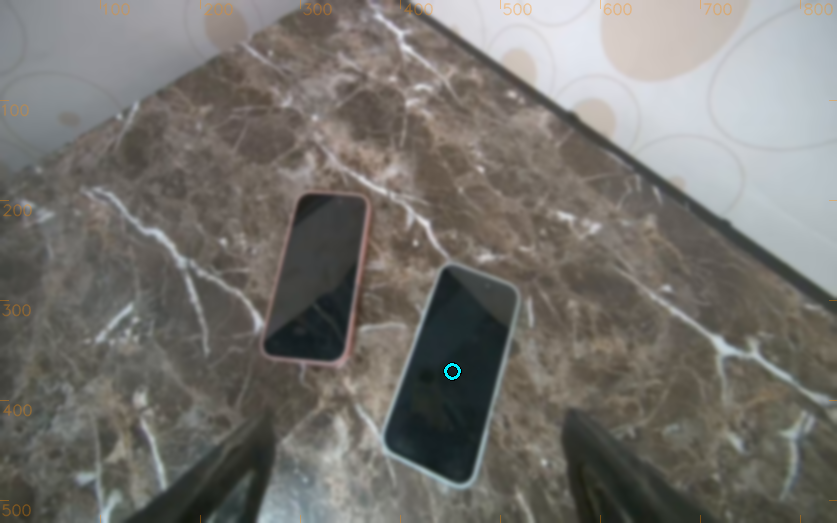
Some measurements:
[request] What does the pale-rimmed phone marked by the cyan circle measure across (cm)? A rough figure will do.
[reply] 7 centimeters
